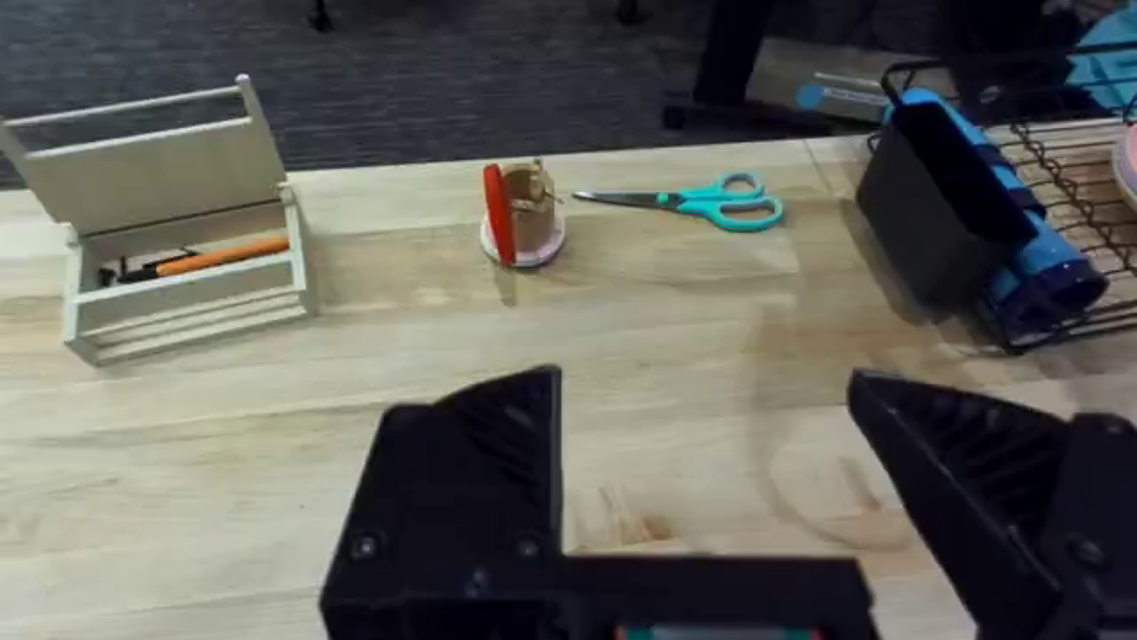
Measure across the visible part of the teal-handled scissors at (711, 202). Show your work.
Real size ≈ 17.2 cm
Endpoints: (608, 202), (780, 202)
Apparent size = 780 − 608 = 172 px
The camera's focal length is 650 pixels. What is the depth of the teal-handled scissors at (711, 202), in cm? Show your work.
Depth = focal length × real size / apparent size = 650 × 17.2 / 172 = 65.0 cm
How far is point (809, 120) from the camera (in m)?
1.95
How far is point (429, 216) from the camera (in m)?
0.64
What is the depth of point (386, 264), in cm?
60.2
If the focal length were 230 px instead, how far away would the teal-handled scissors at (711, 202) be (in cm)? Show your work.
Depth = focal length × real size / apparent size = 230 × 17.2 / 172 = 23.0 cm
